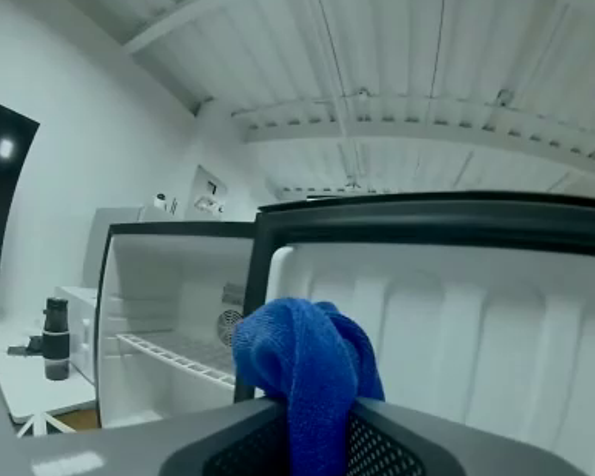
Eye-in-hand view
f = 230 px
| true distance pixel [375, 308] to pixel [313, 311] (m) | 0.07 |
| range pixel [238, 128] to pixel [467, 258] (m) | 3.01 |
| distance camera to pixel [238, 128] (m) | 2.70 |
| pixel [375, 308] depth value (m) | 0.14 |
